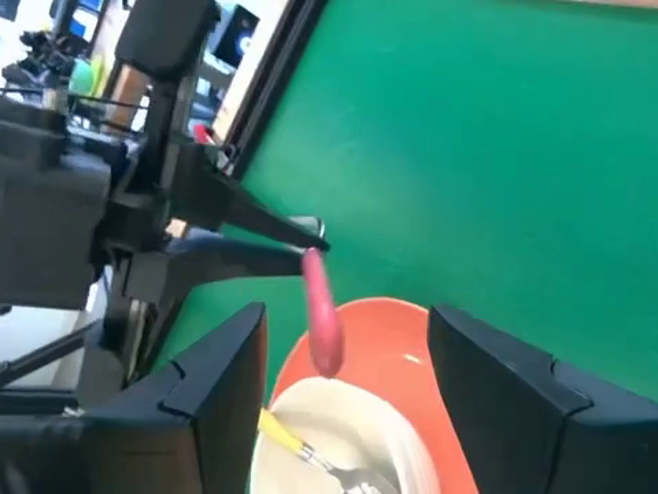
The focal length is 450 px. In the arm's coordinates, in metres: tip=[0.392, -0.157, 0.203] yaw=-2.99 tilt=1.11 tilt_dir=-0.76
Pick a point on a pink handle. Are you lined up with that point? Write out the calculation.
Pink handle: pixel (324, 331)
Spot straight below the gripper: (642, 386)
Offset right in the image ~ -0.063 m
Offset up in the image ~ 0.017 m
Image right, in the arm's axes = (cos(yaw), sin(yaw)) = (cos(-2.99), sin(-2.99)) = (-0.989, -0.151)
Image up, in the arm's axes = (-sin(yaw), cos(yaw)) = (0.151, -0.989)
Move = offset right * image right + offset up * image up = -0.063 * (-0.989, -0.151) + 0.017 * (0.151, -0.989) = (0.065, -0.007) m
Target = tip + move = (0.392, -0.157) + (0.065, -0.007) = (0.457, -0.164) m
Distance to move = sqrt(0.065**2 + (-0.007)**2) = 0.065 m
Lined up (within 0.02 m)? 0.065 >= 0.02, so no
